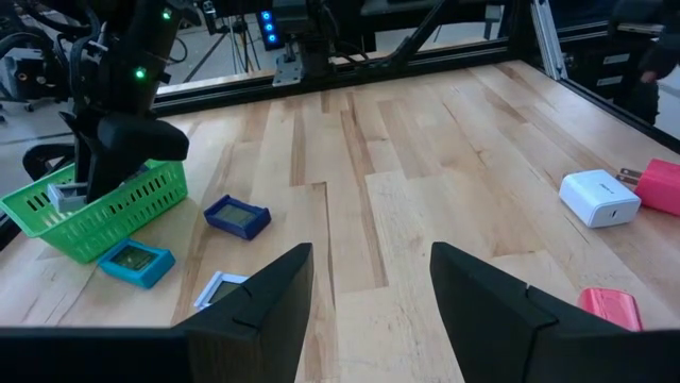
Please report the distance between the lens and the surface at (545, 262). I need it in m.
About 0.266 m from the camera.
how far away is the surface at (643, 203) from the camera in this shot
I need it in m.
I'd estimate 0.296 m.
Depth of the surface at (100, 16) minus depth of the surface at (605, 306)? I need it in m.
The surface at (100, 16) sits 0.087 m further back.
